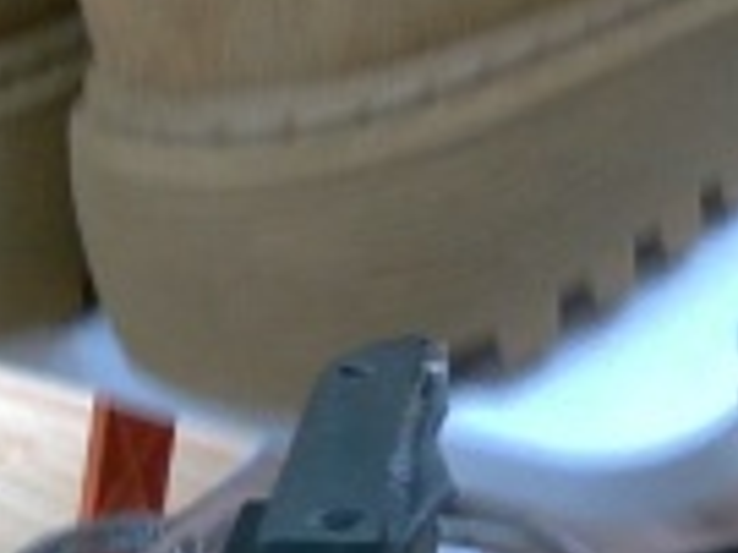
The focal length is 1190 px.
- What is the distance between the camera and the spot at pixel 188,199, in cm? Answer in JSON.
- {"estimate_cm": 16.4}
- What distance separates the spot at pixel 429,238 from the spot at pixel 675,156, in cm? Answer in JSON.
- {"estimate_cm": 4.6}
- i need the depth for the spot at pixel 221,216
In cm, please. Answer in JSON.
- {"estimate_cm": 16.3}
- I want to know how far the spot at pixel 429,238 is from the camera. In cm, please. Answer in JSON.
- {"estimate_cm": 16.2}
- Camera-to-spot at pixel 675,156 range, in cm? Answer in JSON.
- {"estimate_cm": 18.2}
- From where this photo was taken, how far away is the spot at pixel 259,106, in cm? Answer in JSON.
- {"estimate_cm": 15.8}
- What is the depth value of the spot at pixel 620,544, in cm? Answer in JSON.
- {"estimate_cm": 31.7}
